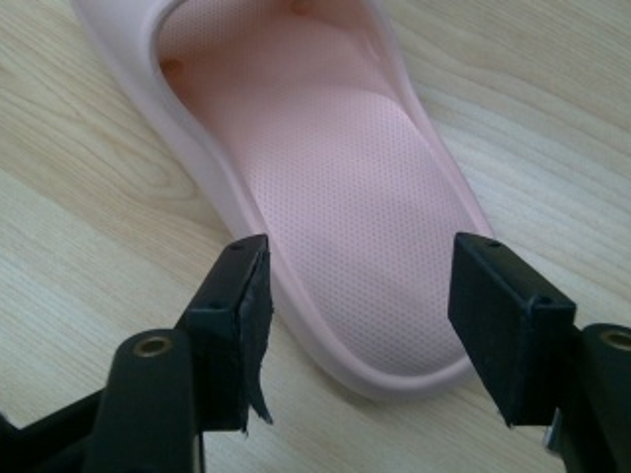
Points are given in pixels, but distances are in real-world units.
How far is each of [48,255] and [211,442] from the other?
0.352ft

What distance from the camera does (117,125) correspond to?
0.202 metres

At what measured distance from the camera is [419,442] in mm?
169

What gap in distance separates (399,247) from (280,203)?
46mm

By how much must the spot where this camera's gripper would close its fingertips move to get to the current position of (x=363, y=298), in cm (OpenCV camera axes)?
(0.5, 1.5, 3.9)

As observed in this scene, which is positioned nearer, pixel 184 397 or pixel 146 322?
pixel 184 397

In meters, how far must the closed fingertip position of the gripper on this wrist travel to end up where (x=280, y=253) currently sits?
0.052

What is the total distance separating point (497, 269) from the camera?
8.2 centimetres

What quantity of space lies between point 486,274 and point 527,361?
0.018 m

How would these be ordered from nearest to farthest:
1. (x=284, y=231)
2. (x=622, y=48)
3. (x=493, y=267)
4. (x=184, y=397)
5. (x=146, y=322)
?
(x=184, y=397), (x=493, y=267), (x=284, y=231), (x=146, y=322), (x=622, y=48)

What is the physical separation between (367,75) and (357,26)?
1.9 centimetres

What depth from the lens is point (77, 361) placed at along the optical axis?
179 millimetres

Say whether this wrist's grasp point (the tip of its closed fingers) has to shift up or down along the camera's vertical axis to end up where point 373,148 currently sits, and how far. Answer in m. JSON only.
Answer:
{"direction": "up", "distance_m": 0.040}

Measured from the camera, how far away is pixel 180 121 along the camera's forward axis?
144 mm

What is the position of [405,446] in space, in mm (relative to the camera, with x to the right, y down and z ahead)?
(36, 84, 169)

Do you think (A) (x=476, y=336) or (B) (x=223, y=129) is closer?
(A) (x=476, y=336)

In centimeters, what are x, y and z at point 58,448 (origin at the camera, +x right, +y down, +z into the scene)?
(-3.7, 3.1, 6.3)

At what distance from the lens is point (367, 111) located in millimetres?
170

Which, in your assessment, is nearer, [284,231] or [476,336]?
[476,336]

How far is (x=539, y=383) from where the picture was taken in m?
0.073

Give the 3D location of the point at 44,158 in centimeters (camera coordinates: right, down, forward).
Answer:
(-12.4, -3.6, 19.9)

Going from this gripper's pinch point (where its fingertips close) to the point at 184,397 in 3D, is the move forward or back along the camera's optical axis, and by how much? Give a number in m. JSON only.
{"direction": "back", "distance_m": 0.055}

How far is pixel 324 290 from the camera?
0.154 m

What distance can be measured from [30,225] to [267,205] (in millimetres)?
113

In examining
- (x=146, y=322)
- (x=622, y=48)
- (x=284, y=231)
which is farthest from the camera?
(x=622, y=48)

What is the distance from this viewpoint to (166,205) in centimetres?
19.3

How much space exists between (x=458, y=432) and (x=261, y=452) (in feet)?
0.260
